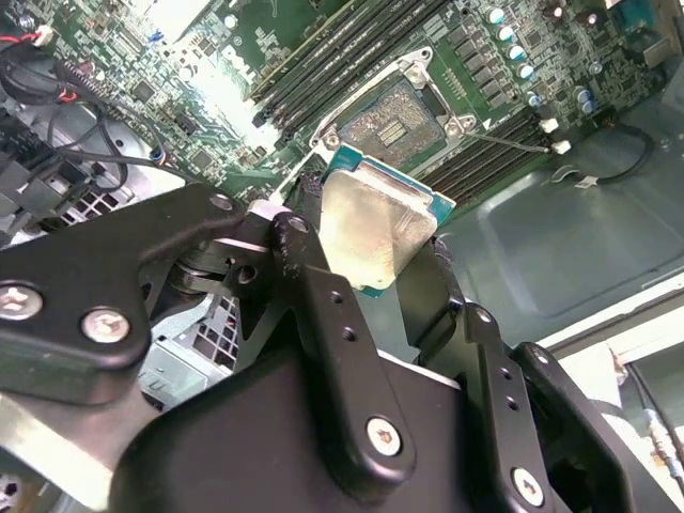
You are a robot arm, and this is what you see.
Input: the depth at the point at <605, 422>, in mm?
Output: about 96 mm
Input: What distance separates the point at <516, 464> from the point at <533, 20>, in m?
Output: about 0.275 m
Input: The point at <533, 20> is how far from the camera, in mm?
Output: about 258 mm
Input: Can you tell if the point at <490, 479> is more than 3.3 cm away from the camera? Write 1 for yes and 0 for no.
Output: 1
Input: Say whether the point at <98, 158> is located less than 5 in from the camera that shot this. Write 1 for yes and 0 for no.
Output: 0
